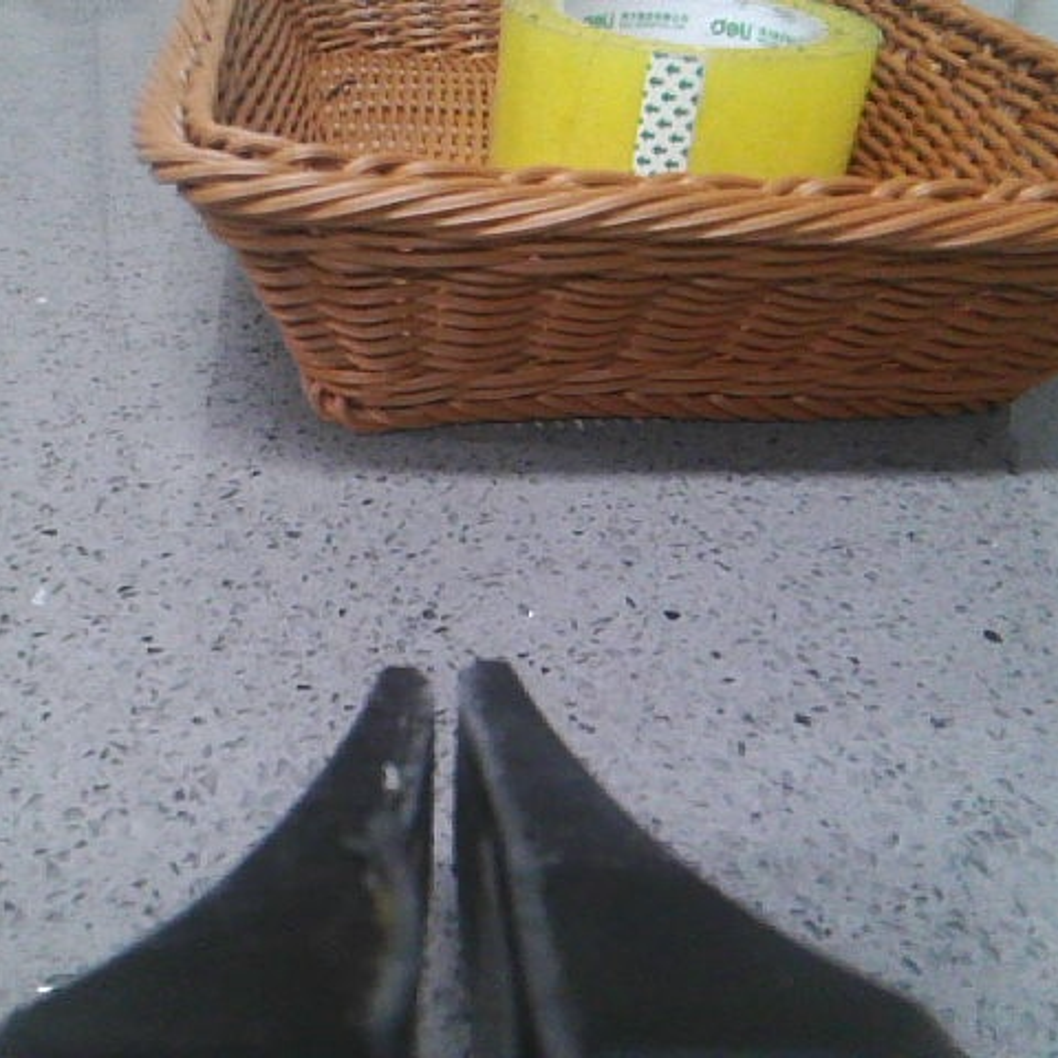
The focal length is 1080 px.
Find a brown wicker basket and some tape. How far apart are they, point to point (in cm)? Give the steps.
Brown wicker basket: pixel (444, 287), depth ≈ 20.3 cm
Tape: pixel (657, 87), depth ≈ 28.7 cm
Difference across the image ≈ 8.8 cm
Depth difference = 28.7 − 20.3 = 8.4 cm
Total distance = √(difference across the image² + depth difference²) = √(8.8² + 8.4²) = 12.2 cm
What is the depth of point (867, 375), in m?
0.244
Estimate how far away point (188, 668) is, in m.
0.184
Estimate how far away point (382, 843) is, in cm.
7.6
